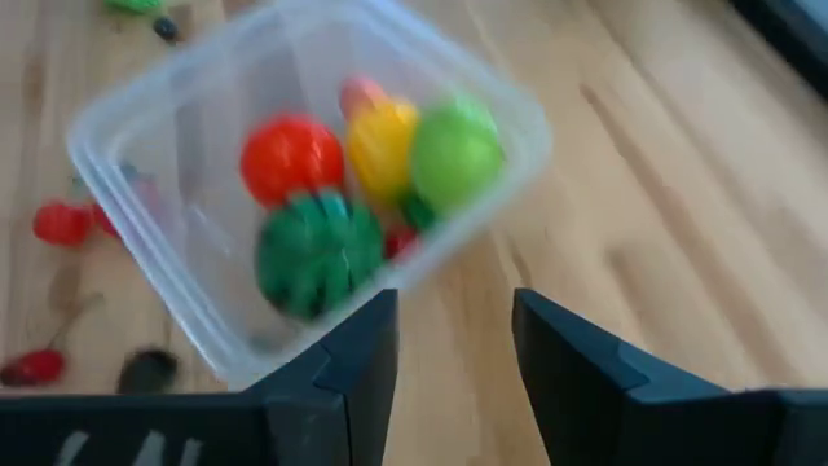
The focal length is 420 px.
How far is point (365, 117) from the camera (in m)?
0.22
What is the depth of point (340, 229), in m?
0.19
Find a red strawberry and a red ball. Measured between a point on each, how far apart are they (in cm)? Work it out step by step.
Red strawberry: at (61, 224), depth ≈ 22.8 cm
Red ball: at (291, 154), depth ≈ 21.6 cm
Gap across the image ≈ 13.6 cm
Depth gap = 22.8 - 21.6 = 1.2 cm
Distance = √(gap across the image² + depth gap²) = √(13.6² + 1.2²) = 13.7 cm
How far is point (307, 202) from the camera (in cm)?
19.9
